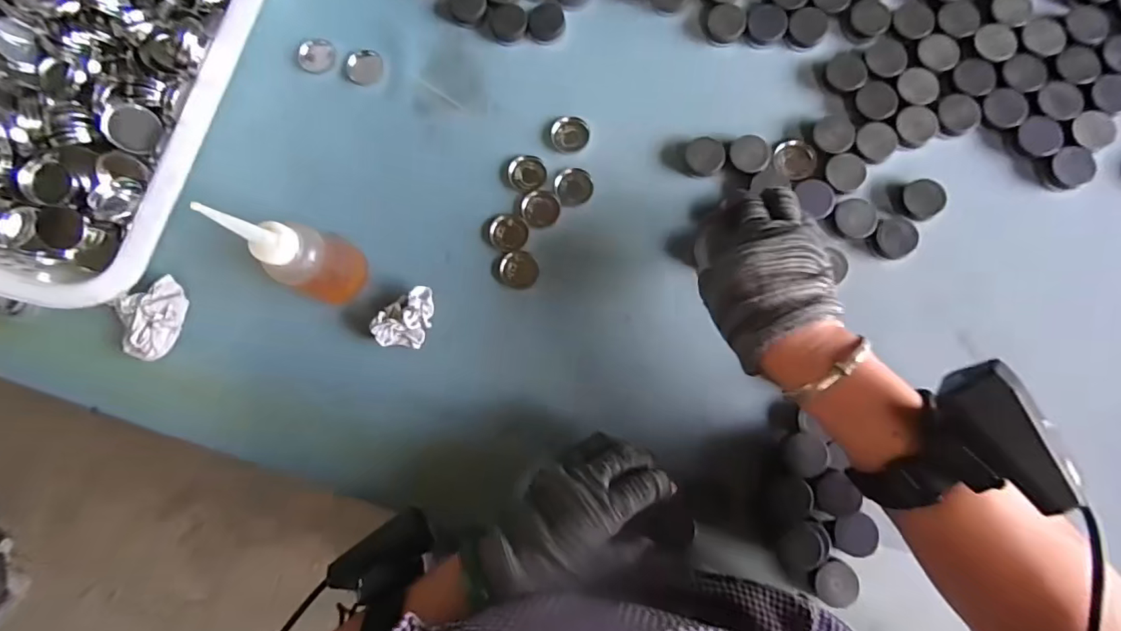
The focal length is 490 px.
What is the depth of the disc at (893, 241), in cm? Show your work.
Endpoints: (867, 239), (919, 239)
True span ≈ 4.2 cm
Apparent span = 919 - 867 = 52 px
Distance = focal length * true span / apparent span = 490 * 4.2 / 52 = 39.6 cm
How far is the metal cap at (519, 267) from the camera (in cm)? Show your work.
Endpoints: (492, 269), (539, 269)
True span ≈ 4.1 cm
Apparent span = 539 - 492 = 47 px
Distance = focal length * true span / apparent span = 490 * 4.1 / 47 = 42.7 cm
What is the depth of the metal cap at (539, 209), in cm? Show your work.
Endpoints: (517, 209), (561, 209)
True span ≈ 3.8 cm
Apparent span = 561 - 517 = 44 px
Distance = focal length * true span / apparent span = 490 * 3.8 / 44 = 42.3 cm
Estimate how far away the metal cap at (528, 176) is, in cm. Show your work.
Endpoints: (504, 173), (547, 173)
True span ≈ 3.9 cm
Apparent span = 547 - 504 = 43 px
Distance = focal length * true span / apparent span = 490 * 3.9 / 43 = 44.4 cm
